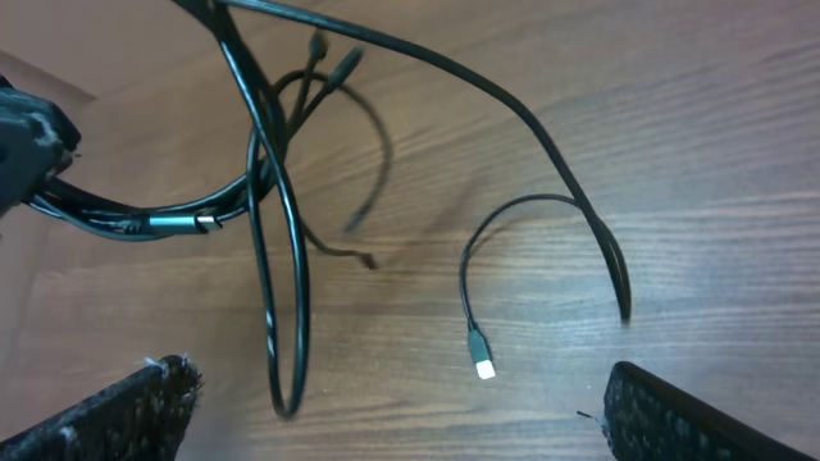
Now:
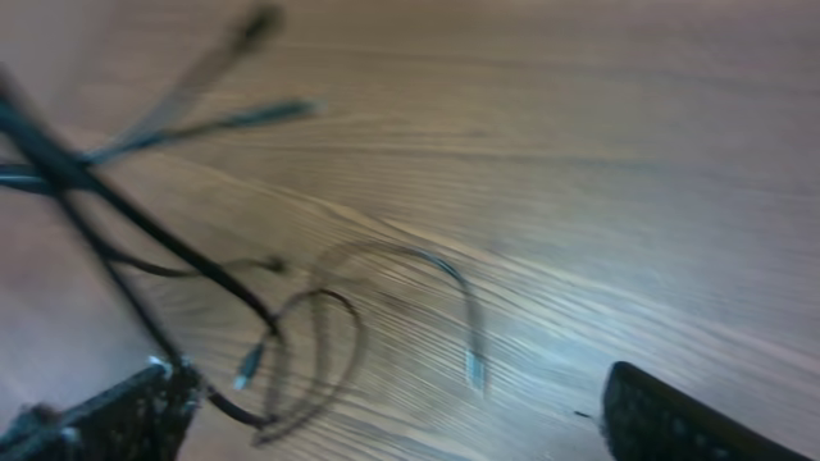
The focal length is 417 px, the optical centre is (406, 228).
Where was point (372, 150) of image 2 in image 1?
[334, 184]
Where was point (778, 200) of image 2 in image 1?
[692, 88]
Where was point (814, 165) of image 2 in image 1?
[708, 48]
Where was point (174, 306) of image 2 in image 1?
[206, 396]
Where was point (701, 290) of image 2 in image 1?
[661, 188]
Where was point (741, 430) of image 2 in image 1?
on the gripper
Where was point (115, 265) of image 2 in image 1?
hidden
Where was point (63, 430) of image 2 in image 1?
on the gripper
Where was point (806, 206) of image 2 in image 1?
[716, 84]
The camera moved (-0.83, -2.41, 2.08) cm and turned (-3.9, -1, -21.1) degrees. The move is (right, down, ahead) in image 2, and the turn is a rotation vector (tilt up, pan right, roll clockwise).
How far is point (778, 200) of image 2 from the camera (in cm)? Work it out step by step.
In image 1: (692, 88)
Lens distortion: small
Without the rotation = (692, 88) rotated by (3.9, 1, 21.1) degrees = (745, 173)
Disparity in x = 745 - 778 = -33 px
Pixels from centre = 745 - 406 = 339 px
Depth = (focal length * move right - pixels from centre * move ahead) / disparity = (417 * (-0.83) - 339 * 2.08) / (-33) = (-346.11 - 705.12) / (-33) = -1051.23 / (-33) = 31.9 cm
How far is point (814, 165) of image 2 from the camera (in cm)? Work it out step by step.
In image 1: (708, 48)
Lens distortion: small
Without the rotation = (708, 48) rotated by (3.9, 1, 21.1) degrees = (778, 140)
Disparity in x = 778 - 814 = -36 px
Pixels from centre = 778 - 406 = 372 px
Depth = (focal length * move right - pixels from centre * move ahead) / disparity = (417 * (-0.83) - 372 * 2.08) / (-36) = (-346.11 - 773.76) / (-36) = -1119.87 / (-36) = 31.1 cm
